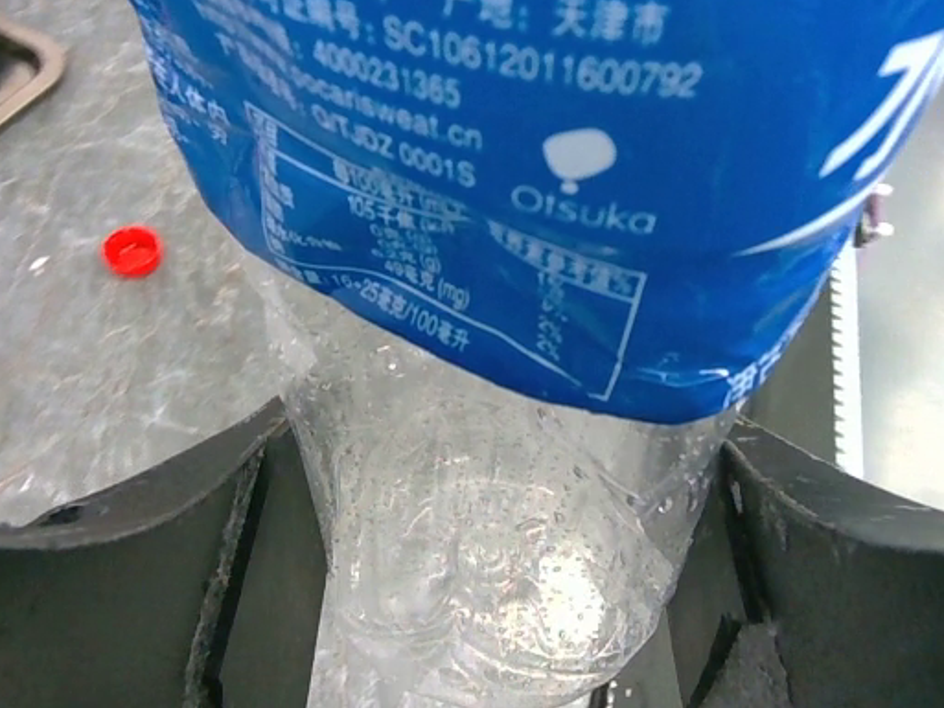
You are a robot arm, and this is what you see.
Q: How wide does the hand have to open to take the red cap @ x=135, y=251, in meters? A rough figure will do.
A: Something like 0.03 m.
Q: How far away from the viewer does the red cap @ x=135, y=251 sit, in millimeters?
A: 413 mm.
